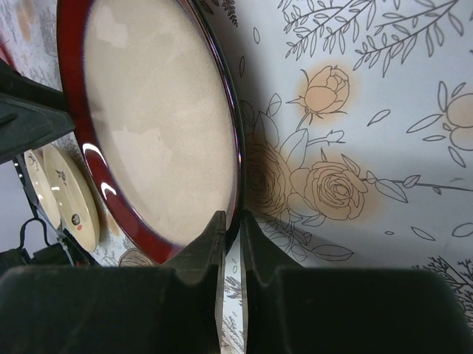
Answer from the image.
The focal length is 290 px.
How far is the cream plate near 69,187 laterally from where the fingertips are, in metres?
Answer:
To be in line with the cream plate near 69,187, the fingertips should slide 0.236 m left.
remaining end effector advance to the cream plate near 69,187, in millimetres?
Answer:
Moving straight along its axis, the tool tip reaches the level of the cream plate near 69,187 after 172 mm.
